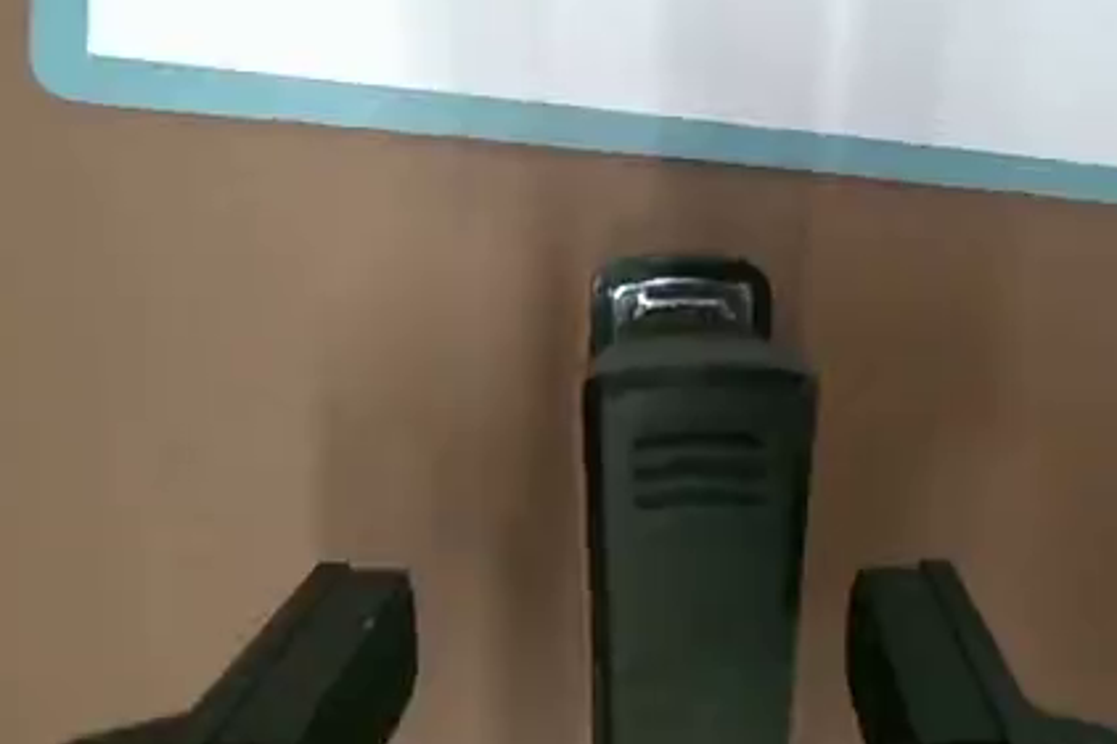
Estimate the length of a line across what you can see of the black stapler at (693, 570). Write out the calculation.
True size ≈ 3.1 cm
Opposite edges: (588, 570), (800, 570)
Apparent size = 800 - 588 = 212 px
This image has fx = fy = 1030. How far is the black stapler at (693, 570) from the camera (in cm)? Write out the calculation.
Depth = focal length × true size / apparent size = 1030 × 3.1 / 212 = 15.1 cm
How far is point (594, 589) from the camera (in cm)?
15.4
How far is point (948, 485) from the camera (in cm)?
23.3
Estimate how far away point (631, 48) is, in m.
0.22
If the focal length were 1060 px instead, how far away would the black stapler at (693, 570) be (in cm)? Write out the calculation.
Depth = focal length × true size / apparent size = 1060 × 3.1 / 212 = 15.5 cm
